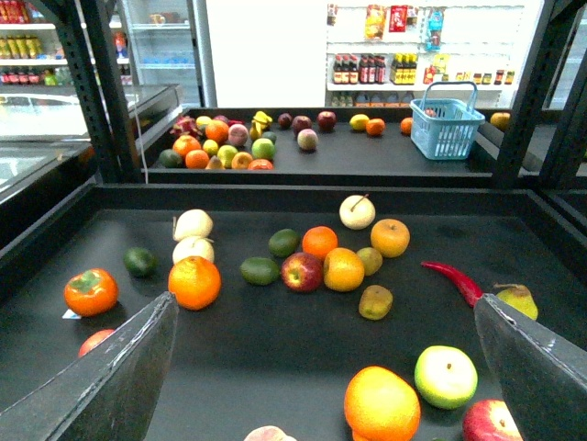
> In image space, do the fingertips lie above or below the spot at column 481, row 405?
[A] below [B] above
[B]
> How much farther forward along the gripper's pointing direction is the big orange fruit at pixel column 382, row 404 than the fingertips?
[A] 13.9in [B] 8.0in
[B]
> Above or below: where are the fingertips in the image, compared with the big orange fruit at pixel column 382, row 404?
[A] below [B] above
[B]
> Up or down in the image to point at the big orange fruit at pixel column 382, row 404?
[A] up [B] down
[B]
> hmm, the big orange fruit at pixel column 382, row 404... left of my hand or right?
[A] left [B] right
[B]
